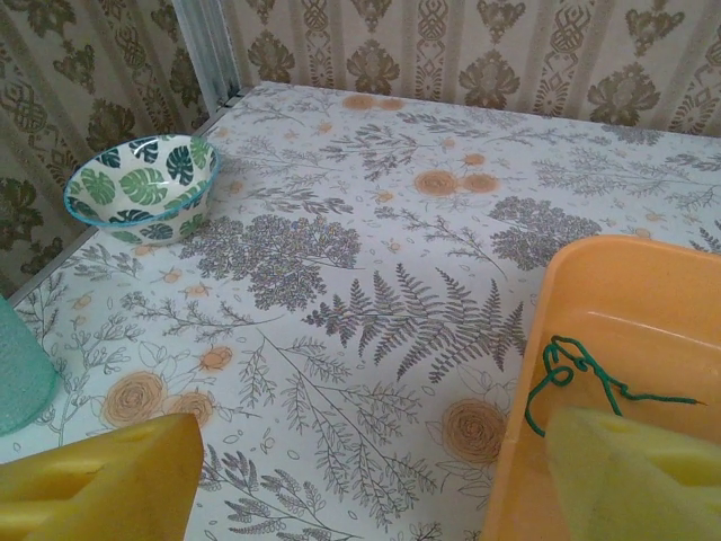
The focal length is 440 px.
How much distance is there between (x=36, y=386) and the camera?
0.264 metres

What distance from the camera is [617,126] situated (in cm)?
46.5

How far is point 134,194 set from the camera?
395mm

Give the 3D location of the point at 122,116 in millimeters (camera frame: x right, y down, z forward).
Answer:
(-270, -172, 485)

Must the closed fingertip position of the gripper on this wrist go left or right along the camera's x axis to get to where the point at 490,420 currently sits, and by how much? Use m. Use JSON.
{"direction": "right", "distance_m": 0.073}

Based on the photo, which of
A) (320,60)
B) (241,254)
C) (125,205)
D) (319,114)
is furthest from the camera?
(320,60)

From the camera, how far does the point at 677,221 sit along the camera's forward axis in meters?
0.365

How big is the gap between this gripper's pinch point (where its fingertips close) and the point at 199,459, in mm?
38

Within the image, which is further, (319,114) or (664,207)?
(319,114)

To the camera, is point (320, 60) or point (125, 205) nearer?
point (125, 205)

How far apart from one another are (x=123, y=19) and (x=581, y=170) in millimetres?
496

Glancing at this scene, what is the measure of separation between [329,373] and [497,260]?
0.521 ft

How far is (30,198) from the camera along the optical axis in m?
0.412

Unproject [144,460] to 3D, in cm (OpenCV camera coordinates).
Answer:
(-3.7, 3.2, 7.4)

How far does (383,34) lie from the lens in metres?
0.503

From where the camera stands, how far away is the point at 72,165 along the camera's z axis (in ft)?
1.454

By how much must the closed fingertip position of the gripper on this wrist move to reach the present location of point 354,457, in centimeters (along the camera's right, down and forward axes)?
(-0.8, 7.2, 15.6)

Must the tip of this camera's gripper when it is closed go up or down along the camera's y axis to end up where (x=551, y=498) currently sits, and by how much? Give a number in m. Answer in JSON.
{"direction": "down", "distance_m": 0.085}

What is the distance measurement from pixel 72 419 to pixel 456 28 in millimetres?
497

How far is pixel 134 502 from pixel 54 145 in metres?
0.467

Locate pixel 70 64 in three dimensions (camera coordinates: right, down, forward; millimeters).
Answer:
(-283, -199, 418)

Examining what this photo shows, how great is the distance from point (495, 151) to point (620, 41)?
0.527 ft

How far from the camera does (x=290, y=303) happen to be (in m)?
0.327

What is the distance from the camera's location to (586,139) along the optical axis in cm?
45.3

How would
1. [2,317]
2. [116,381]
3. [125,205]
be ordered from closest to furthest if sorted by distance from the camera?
[2,317] < [116,381] < [125,205]

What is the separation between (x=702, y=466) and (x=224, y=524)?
9.01 inches
